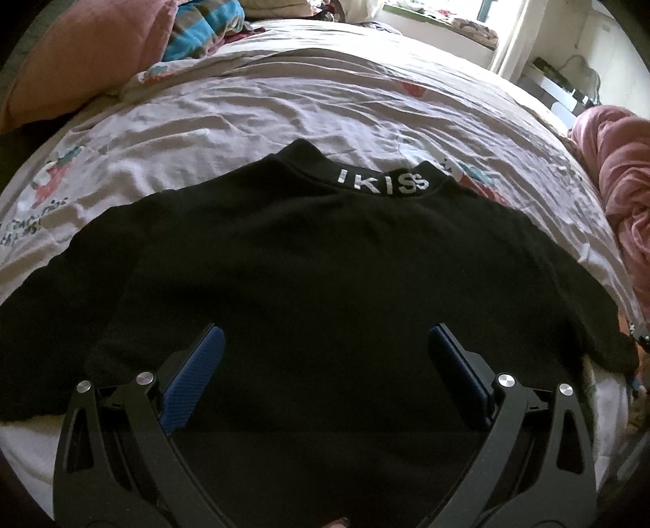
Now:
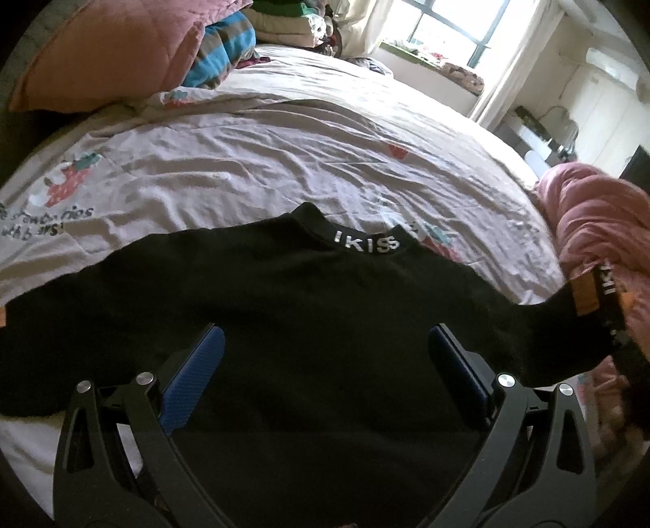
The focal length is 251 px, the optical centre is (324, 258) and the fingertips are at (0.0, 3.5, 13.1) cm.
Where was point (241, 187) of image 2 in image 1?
[220, 139]
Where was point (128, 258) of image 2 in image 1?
[89, 239]
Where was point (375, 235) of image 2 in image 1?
[395, 172]
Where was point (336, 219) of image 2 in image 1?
[341, 159]
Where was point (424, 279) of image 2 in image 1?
[468, 226]
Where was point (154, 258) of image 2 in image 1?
[113, 234]
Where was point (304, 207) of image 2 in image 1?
[295, 145]
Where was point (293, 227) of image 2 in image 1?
[277, 171]
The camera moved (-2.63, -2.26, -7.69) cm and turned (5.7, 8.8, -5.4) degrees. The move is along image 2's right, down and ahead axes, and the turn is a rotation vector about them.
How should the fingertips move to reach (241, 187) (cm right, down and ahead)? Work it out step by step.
Same point in image 1: (220, 139)
Lens distortion: too large to triangulate
Depth ≈ 29.2 cm
Right of the camera ≈ -10.3 cm
Down from the camera ≈ -8.9 cm
Offset = (right, down, depth) − fingertips = (-10.3, -8.9, 29.2) − (0.0, 3.5, 13.1) = (-10.3, -12.4, 16.1) cm
Between the fingers? no
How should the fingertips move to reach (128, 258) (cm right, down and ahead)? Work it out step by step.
Same point in image 1: (89, 239)
Lens distortion: too large to triangulate
Depth ≈ 18.3 cm
Right of the camera ≈ -18.5 cm
Down from the camera ≈ 0.0 cm
Offset = (right, down, depth) − fingertips = (-18.5, 0.0, 18.3) − (0.0, 3.5, 13.1) = (-18.5, -3.5, 5.2) cm
Between the fingers? no
